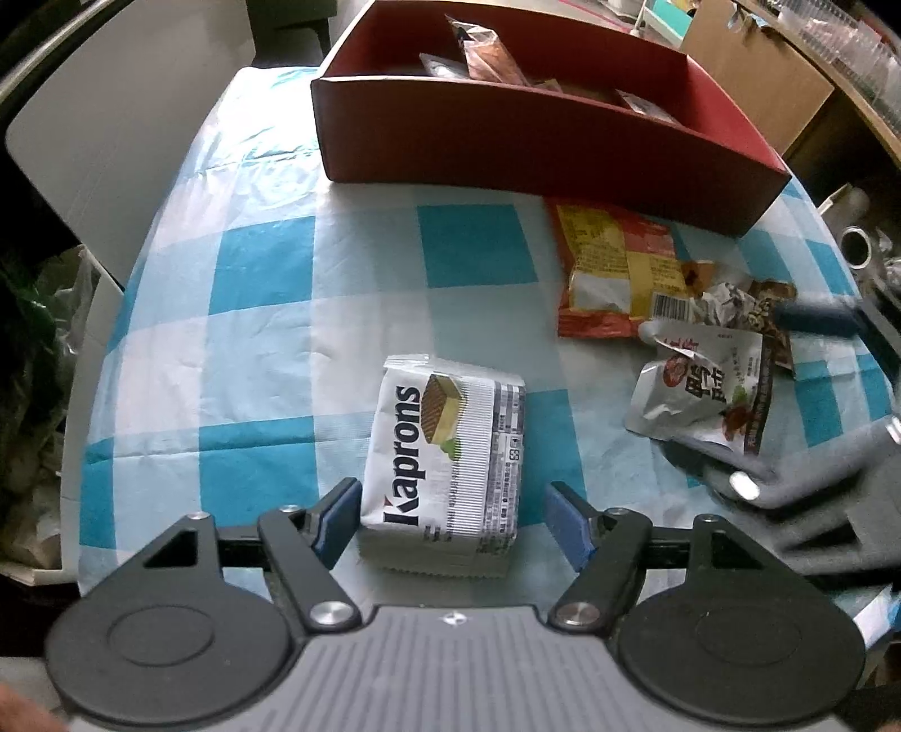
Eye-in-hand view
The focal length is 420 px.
<question>What depth would a depth sensor at the camera report for the red box? No need to be exact.</question>
<answer>180 mm</answer>
<question>Give your best guess for how wide the white pouch seen at (439, 504) is. No need to be exact.</question>
<answer>57 mm</answer>
<question>What is the true 3D distance from the white pouch seen at (439, 504) to the red box seen at (386, 125)? No need to be exact.</question>
<answer>180 mm</answer>
<question>Which would the camera see as farther away: the white pouch seen at (439, 504) or the blue-and-white checked cloth?</question>
<answer>the blue-and-white checked cloth</answer>
